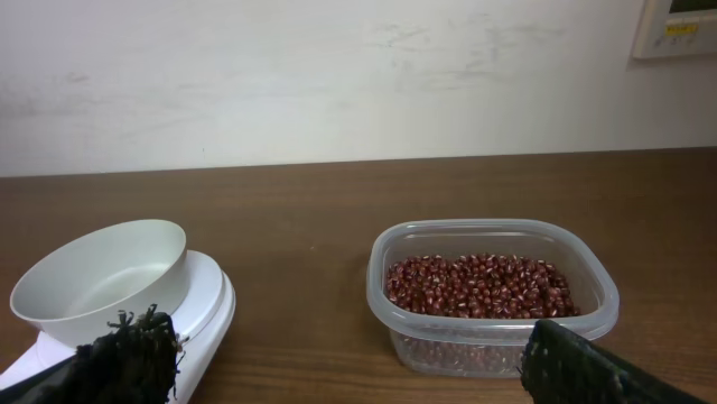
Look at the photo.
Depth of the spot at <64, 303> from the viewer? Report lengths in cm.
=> 29.4 centimeters
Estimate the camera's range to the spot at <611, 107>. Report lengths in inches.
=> 21.6 inches
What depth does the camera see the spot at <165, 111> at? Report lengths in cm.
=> 62.2 centimeters
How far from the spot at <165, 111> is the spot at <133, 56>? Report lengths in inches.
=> 3.7 inches
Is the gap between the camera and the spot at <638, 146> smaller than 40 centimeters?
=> No
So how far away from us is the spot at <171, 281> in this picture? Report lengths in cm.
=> 27.8 centimeters
